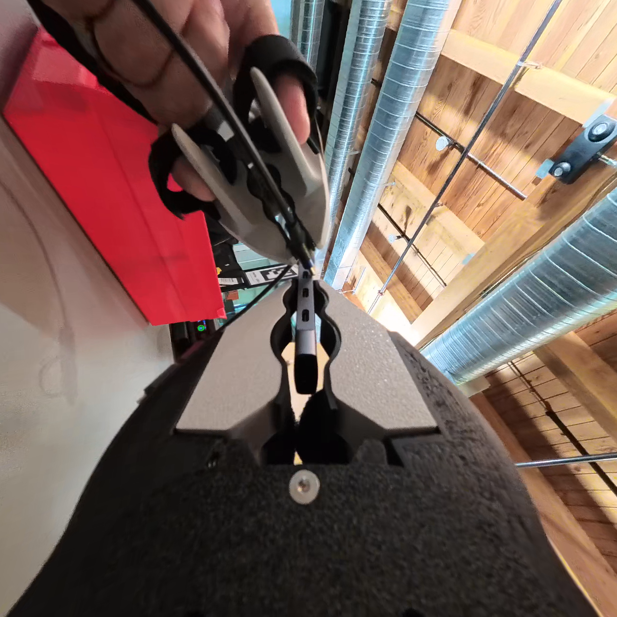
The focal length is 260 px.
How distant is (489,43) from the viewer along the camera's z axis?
224.5 centimetres

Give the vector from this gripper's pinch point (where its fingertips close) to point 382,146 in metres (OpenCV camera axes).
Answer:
(0.825, -1.791, 2.727)

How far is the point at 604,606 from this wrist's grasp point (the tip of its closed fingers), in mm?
4077

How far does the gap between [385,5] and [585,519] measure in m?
5.260

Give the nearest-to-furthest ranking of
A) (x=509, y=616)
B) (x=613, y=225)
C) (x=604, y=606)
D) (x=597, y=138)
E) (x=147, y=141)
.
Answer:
(x=509, y=616)
(x=147, y=141)
(x=613, y=225)
(x=597, y=138)
(x=604, y=606)

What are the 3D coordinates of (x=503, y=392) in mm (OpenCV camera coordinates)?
(2192, 949, 2912)

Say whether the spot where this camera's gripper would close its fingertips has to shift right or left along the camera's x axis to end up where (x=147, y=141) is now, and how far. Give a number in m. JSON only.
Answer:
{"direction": "left", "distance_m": 0.113}

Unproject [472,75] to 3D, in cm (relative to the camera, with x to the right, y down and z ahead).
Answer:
(155.3, -220.7, 245.1)

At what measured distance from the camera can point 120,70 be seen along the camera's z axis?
0.106 meters

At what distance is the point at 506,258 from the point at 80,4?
251.0 centimetres

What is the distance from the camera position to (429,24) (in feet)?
6.972

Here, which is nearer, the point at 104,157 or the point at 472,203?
the point at 104,157

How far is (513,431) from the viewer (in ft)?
9.533

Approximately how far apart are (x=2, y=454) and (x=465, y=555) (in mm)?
165

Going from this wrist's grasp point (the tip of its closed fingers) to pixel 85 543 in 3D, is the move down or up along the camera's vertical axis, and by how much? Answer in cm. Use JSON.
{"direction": "down", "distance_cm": 5.7}

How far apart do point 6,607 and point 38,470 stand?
0.152 ft

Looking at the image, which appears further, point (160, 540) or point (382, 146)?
point (382, 146)

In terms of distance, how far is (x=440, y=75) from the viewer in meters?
2.731

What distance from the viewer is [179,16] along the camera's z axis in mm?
97

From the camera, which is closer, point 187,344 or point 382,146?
point 187,344

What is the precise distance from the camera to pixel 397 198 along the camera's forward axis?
368.1 centimetres

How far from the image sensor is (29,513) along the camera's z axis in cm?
11.2

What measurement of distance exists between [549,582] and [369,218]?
394.6 centimetres

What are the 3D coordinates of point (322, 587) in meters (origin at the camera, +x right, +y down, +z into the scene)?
(0.002, 0.042, 0.038)

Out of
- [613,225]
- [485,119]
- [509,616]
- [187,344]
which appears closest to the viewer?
[509,616]

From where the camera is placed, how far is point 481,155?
2.547 m
